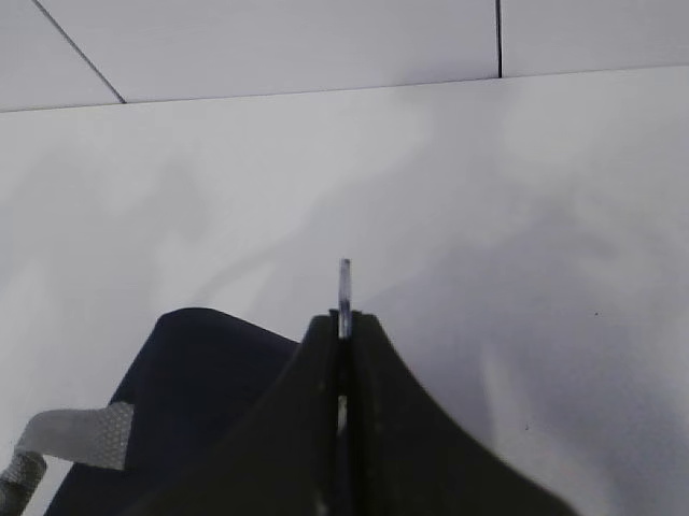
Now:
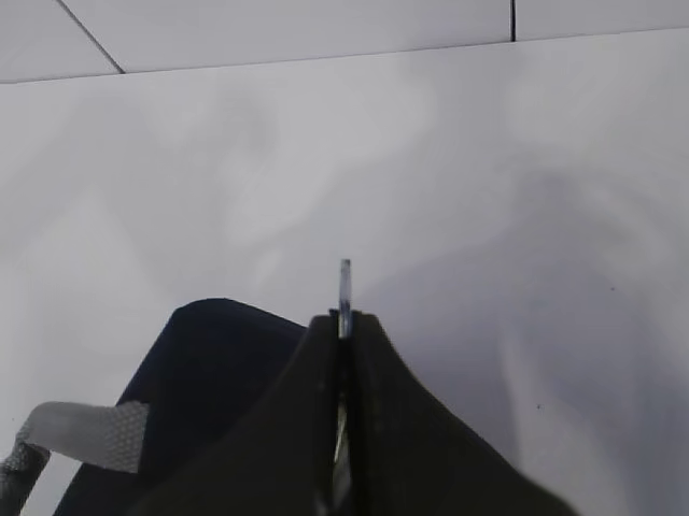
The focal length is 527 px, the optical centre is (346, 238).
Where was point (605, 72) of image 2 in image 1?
[589, 107]
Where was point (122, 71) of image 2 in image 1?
[123, 101]
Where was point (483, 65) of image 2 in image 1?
[473, 99]
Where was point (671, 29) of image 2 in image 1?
[652, 66]
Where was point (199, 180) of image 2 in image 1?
[197, 207]
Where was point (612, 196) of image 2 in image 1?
[596, 226]
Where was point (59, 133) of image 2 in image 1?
[60, 161]
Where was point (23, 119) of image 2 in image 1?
[25, 147]
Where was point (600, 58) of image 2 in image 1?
[584, 94]
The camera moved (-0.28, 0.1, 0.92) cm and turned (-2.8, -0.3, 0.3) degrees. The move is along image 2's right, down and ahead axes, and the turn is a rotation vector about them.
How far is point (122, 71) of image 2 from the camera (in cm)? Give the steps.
Same point in image 1: (123, 101)
Lens distortion: small
Without the rotation = (123, 101) rotated by (2.8, 0.3, -0.3) degrees = (122, 75)
Disparity in y = 75 - 71 = 4 px, too small to triangulate
Depth by eye ≈ 57.7 cm
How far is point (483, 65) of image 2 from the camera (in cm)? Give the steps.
Same point in image 1: (473, 99)
Lens distortion: small
Without the rotation = (473, 99) rotated by (2.8, 0.3, -0.3) degrees = (477, 70)
Disparity in x = 477 - 483 = -6 px, too small to triangulate
Depth by eye ≈ 44.2 cm
